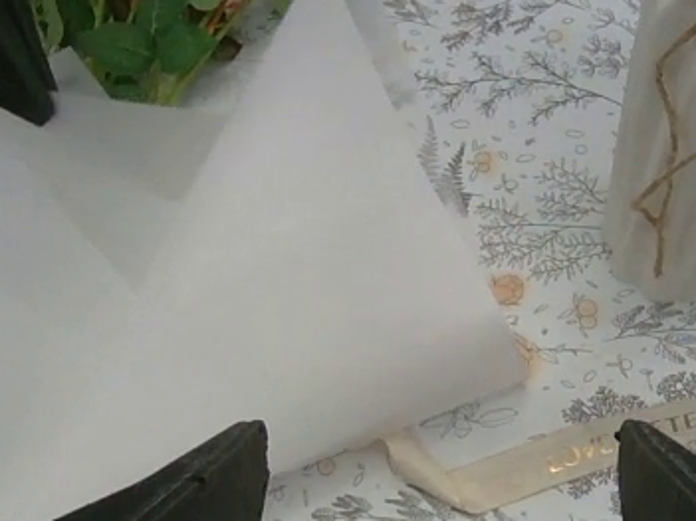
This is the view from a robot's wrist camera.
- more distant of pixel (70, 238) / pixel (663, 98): pixel (70, 238)
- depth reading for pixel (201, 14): 49.6 cm
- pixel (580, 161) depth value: 43.9 cm
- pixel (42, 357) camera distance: 40.7 cm
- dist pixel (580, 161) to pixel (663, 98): 17.9 cm
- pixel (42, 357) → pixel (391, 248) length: 18.6 cm
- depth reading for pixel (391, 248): 36.6 cm
